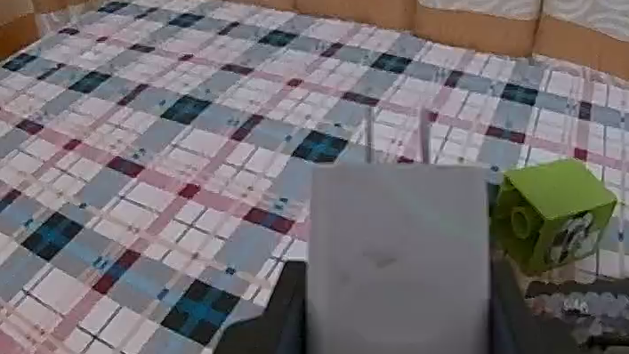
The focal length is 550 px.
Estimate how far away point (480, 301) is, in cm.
10.2
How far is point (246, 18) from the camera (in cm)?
39.8
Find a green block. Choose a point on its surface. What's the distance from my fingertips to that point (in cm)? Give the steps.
Where the fingertips would meet: at (394, 280), depth ≈ 13.1 cm
Green block: at (552, 214), depth ≈ 19.5 cm
Forward = object depth - fingertip depth = 19.5 - 13.1 = 6.4 cm
Right of the fingertips ≈ 5.8 cm
Down from the fingertips ≈ -0.7 cm
Total distance = √(forward² + right² + down²) = √(6.4² + 5.8² + (-0.7)²) = 8.7 cm
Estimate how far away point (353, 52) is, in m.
0.360
